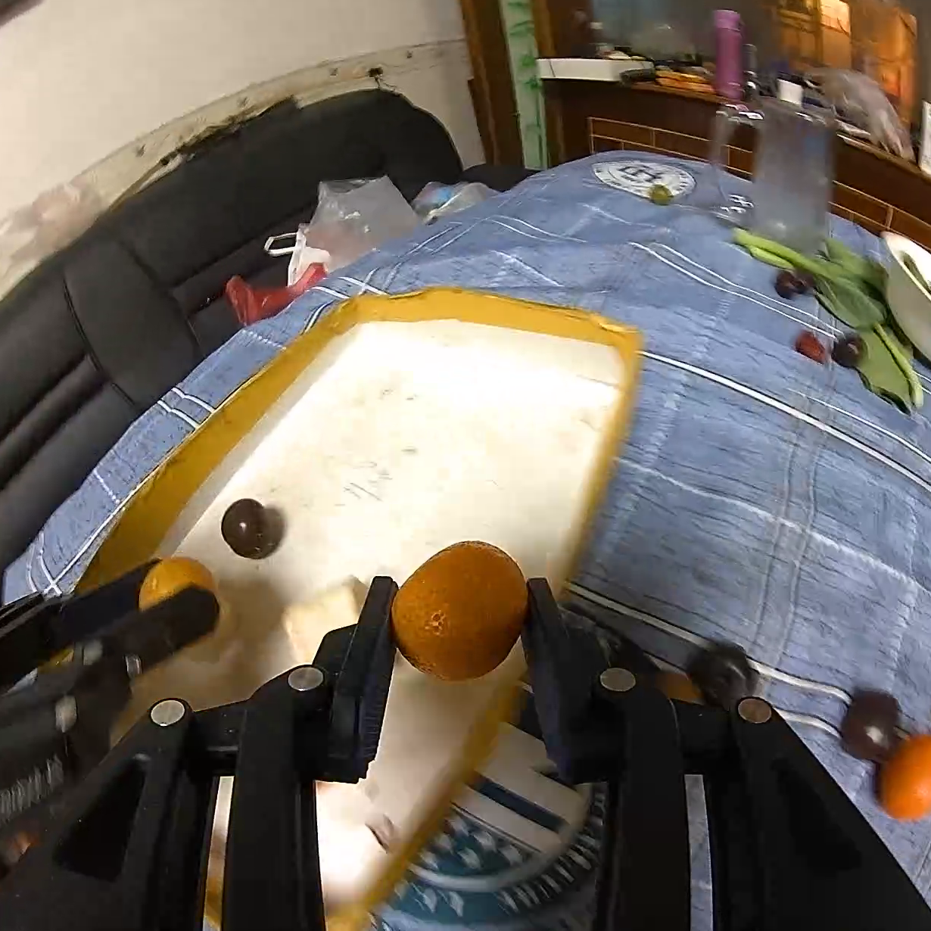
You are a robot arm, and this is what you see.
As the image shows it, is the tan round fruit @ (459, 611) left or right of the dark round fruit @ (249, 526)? right
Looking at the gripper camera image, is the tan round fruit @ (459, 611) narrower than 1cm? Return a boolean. false
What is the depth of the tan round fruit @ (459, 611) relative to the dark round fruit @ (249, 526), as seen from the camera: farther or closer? closer
